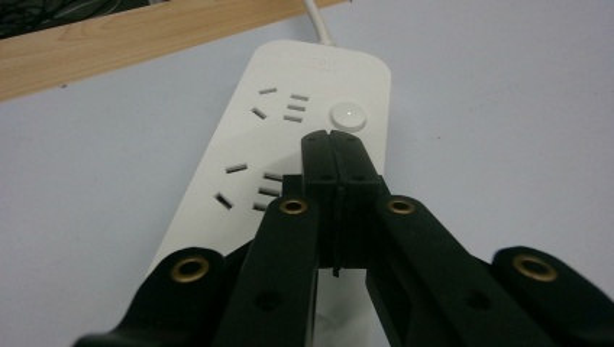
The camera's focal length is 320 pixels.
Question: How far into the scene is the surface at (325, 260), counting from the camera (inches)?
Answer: 3.3 in

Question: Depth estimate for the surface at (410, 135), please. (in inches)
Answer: 6.8 in

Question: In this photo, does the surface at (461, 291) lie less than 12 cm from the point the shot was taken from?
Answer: yes

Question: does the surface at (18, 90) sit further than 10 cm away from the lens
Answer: yes

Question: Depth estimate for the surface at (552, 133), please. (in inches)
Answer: 7.0 in

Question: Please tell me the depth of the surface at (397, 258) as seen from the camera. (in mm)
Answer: 65 mm

